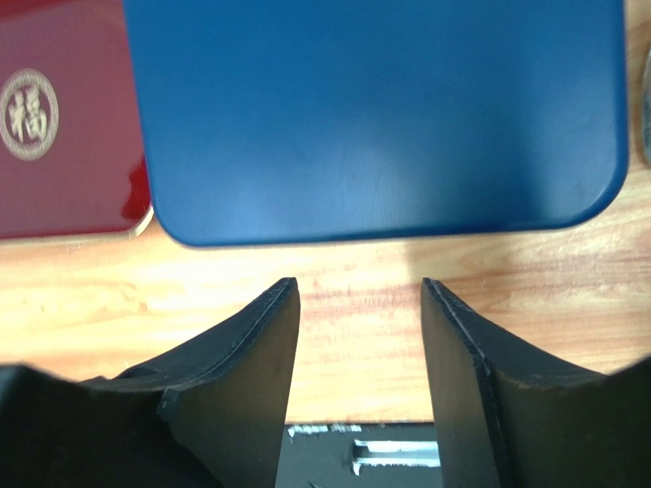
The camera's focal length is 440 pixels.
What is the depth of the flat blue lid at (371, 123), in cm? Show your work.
Physical size ≈ 18.1 cm
Opposite edges: (142, 123), (627, 123)
Apparent size = 627 - 142 = 485 px
Distance from the camera = focal length × physical size / apparent size = 440 × 18.1 / 485 = 16.4 cm
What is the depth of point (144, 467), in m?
0.05
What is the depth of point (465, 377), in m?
0.09
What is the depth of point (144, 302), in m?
0.27
